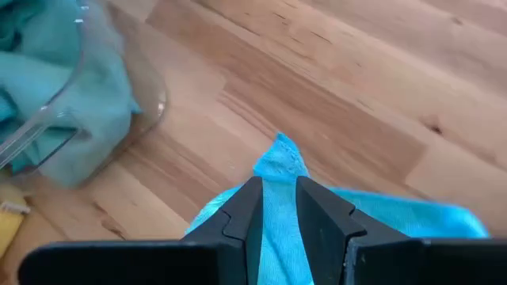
Q: If the hand sits mid-frame, which side of it, right or left, has more room to spare because of the teal towel at pixel (421, 218)?
A: left
Q: Which half of the picture (right or left) would you mask so that the part of the teal towel at pixel (421, 218) disappears?
A: right
